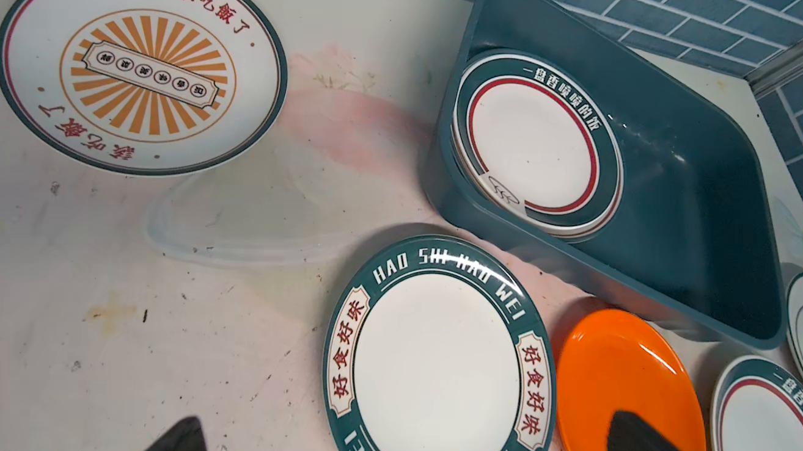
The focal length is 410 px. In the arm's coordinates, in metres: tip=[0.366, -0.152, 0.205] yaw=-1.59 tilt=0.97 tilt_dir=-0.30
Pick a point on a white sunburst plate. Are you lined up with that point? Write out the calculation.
White sunburst plate: pixel (141, 60)
Where the gripper would land, going straight down: (281, 419)
Gap right in the picture ≈ -0.131 m
Gap up in the picture ≈ 0.229 m
Picture right, in the arm's axes = (cos(yaw), sin(yaw)) = (cos(-1.59), sin(-1.59)) = (-0.019, -1.000)
Picture up, in the arm's axes = (-sin(yaw), cos(yaw)) = (1.000, -0.019)
Move = gap right × picture right + gap up × picture up = -0.131 × (-0.019, -1.000) + 0.229 × (1.000, -0.019) = (0.231, 0.127) m
Goal = tip + move = (0.366, -0.152) + (0.231, 0.127) = (0.597, -0.025) m
Length of the move = √(0.231² + 0.127²) = 0.264 m
Lined up (within 0.02 m)? 0.264 ≥ 0.02, so no
